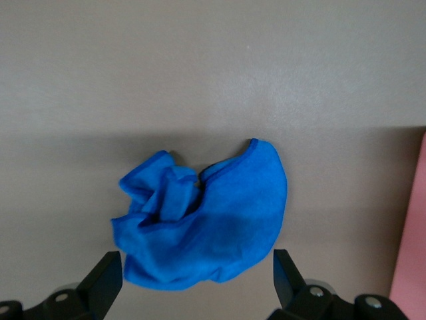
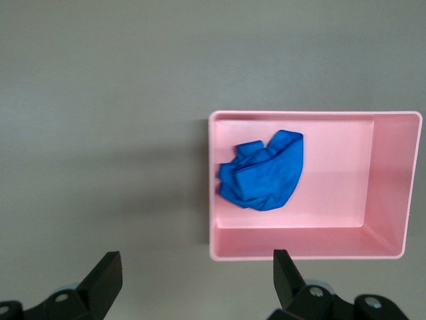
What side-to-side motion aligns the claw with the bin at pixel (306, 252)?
Approximately 172 mm to the right.
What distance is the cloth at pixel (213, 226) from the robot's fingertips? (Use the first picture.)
63 mm from the fingertips.
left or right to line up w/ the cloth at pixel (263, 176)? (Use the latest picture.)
Right, judging by the image.
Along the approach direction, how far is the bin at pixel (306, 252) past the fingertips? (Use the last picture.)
Estimated 263 mm.
